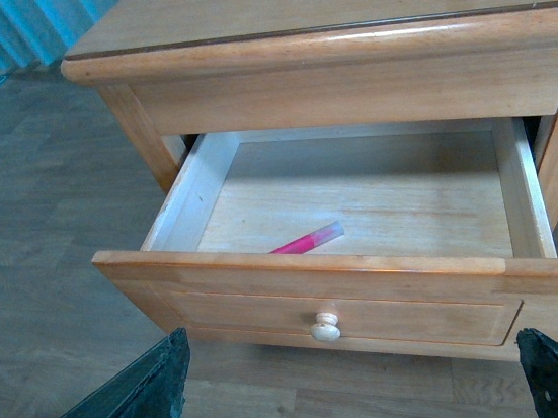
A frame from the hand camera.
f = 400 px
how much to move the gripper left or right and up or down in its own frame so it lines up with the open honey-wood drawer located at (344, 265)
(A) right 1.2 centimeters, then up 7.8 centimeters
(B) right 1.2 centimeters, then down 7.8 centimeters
(B) right 1.2 centimeters, then down 7.8 centimeters
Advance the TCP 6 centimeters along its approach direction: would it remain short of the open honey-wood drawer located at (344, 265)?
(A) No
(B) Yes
(B) Yes
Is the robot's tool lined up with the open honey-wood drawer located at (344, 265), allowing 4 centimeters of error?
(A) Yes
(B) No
(B) No
